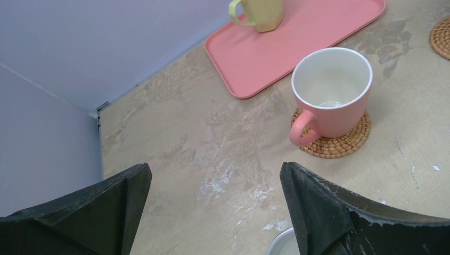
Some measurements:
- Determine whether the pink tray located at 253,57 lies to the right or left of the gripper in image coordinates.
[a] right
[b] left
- a
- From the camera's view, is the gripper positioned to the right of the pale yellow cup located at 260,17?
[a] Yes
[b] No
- b
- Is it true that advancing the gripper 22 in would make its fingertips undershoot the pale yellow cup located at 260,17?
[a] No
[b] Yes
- a
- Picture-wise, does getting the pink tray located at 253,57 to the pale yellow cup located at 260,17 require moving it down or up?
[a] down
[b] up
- b
